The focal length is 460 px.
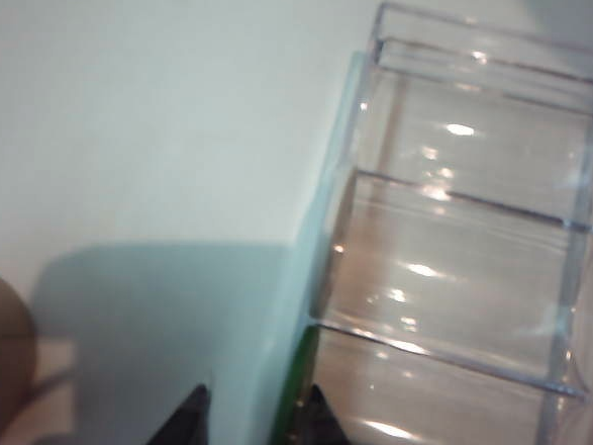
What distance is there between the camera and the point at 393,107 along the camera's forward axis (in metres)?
0.139

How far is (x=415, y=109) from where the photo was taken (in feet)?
0.455

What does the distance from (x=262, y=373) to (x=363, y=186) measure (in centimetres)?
6.1

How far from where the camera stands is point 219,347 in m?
0.130

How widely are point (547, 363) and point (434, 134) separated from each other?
0.071 metres

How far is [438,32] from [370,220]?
6.3cm

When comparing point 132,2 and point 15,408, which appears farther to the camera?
point 132,2

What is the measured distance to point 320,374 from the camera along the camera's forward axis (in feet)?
0.417

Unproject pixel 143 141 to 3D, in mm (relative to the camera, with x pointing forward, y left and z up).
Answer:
(141, 47, 25)

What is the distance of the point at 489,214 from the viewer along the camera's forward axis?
0.434 ft

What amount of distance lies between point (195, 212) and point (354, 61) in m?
0.068

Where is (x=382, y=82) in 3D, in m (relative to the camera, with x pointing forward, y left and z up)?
(0.141, -0.026, 0.043)

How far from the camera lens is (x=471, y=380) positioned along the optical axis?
0.411 feet

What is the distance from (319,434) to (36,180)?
11.3cm

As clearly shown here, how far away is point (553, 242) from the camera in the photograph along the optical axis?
13.0cm

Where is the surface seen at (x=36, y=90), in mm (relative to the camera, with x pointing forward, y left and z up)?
(145, 81, 41)

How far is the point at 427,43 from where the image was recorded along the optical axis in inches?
5.59

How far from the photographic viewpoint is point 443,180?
135mm
